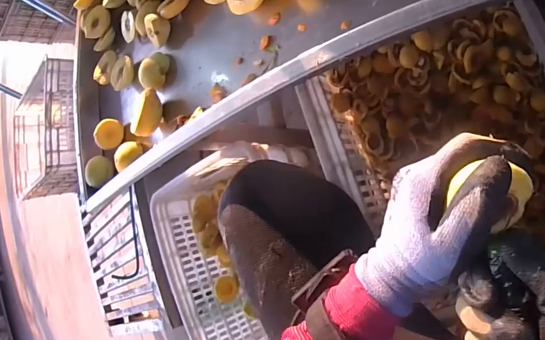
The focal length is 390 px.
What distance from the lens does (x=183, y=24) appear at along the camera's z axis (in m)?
0.59

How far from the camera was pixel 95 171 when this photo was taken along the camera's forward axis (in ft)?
2.24

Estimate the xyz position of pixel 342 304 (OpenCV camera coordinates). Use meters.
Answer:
(0.047, 0.095, 0.265)

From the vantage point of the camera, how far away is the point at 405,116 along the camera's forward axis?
583mm

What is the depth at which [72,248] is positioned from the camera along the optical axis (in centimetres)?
195.1

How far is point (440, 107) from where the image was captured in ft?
1.78

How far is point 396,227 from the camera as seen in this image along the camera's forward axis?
0.25 meters

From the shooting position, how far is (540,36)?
369 mm

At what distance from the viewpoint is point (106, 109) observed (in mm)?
760

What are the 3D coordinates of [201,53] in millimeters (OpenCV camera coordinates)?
(-111, -166, 547)

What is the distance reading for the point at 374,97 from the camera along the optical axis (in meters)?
0.59
